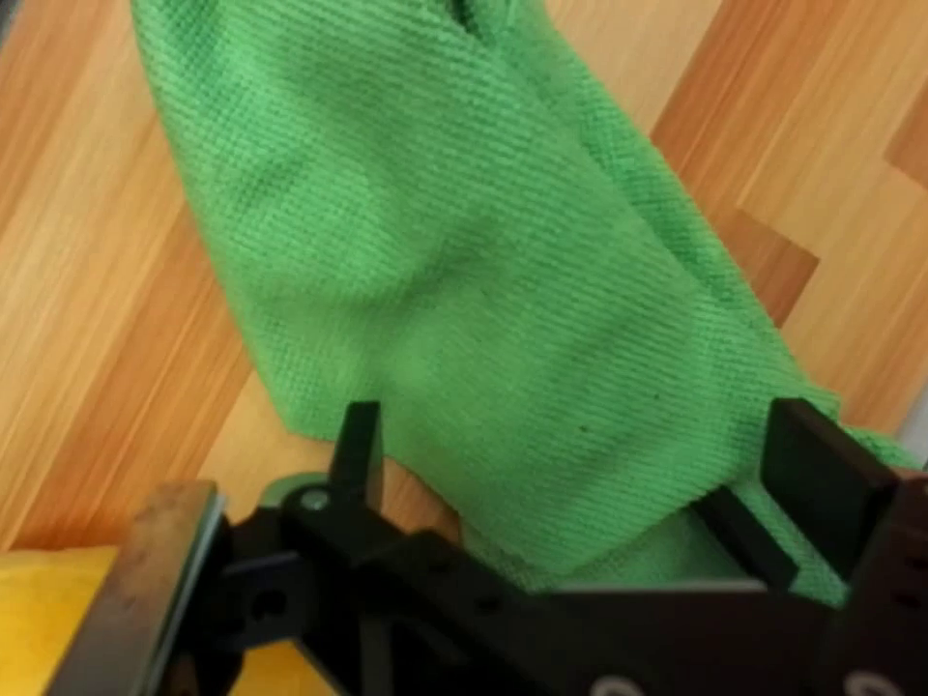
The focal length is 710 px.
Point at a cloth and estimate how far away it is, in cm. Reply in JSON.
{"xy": [478, 272], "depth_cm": 15.3}
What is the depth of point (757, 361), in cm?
16.6
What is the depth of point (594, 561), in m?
0.177
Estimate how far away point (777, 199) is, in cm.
18.2
